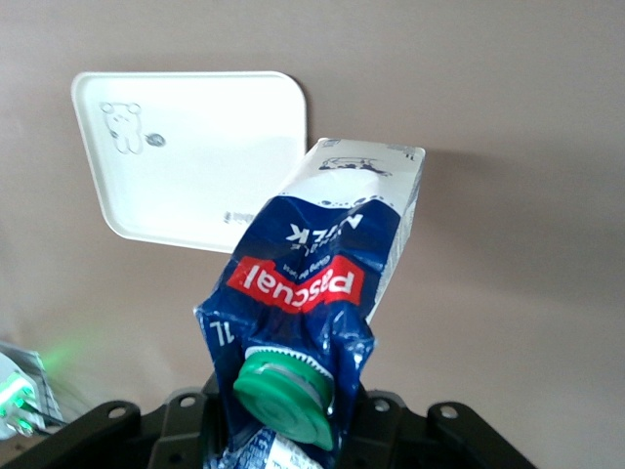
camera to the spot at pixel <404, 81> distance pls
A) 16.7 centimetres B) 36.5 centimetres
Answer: B) 36.5 centimetres
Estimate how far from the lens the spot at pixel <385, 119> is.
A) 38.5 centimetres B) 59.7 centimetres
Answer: A) 38.5 centimetres
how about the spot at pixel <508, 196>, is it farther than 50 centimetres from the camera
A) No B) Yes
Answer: A) No
